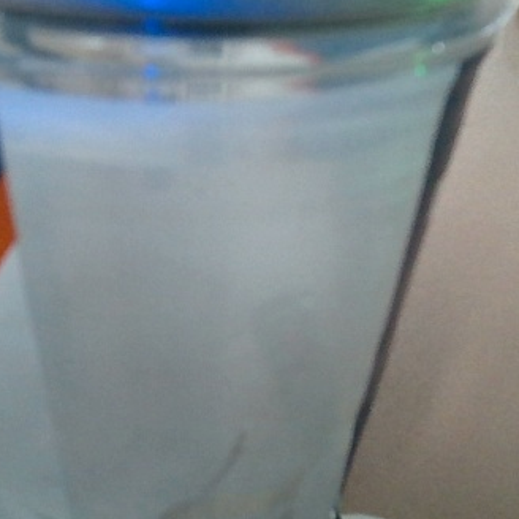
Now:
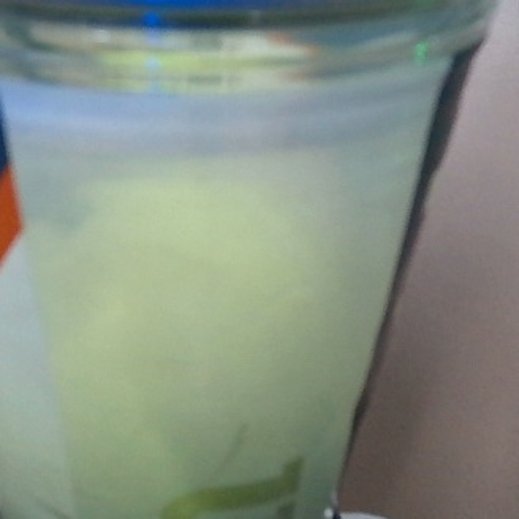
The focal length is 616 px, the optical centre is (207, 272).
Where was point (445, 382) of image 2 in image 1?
[468, 386]
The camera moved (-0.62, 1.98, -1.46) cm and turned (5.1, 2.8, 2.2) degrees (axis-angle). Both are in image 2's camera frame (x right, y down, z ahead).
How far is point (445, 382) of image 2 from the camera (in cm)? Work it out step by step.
In image 1: (468, 386)
Lens distortion: small
With the camera's turn undone = (468, 386) rotated by (-5.1, -2.8, -2.2) degrees = (443, 431)
Shift in y = 431 - 382 = 49 px
Pixels from centre = 431 - 272 = 159 px
Depth = (focal length * move down - pixels from centre * move ahead) / shift = (616 * 1.98 - 159 * (-1.46)) / 49 = (1219.68 - (-232.14)) / 49 = 1451.82 / 49 = 29.6 cm
